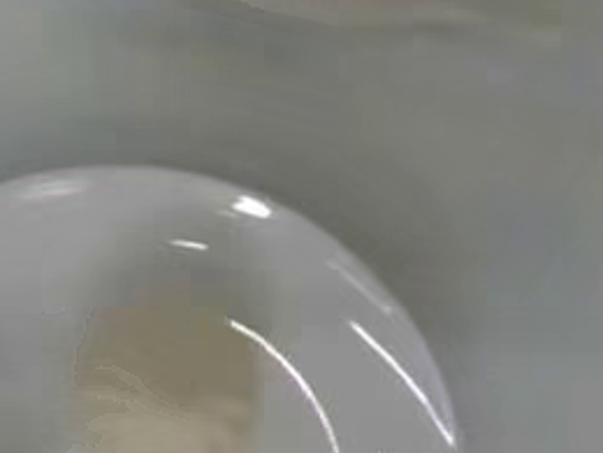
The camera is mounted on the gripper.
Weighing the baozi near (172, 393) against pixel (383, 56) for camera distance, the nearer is the baozi near (172, 393).
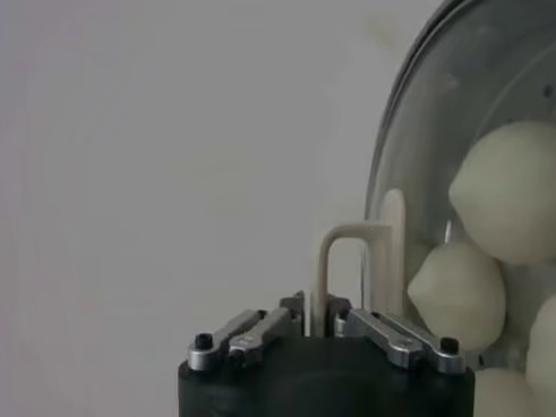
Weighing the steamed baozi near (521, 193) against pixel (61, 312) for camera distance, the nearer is the steamed baozi near (521, 193).
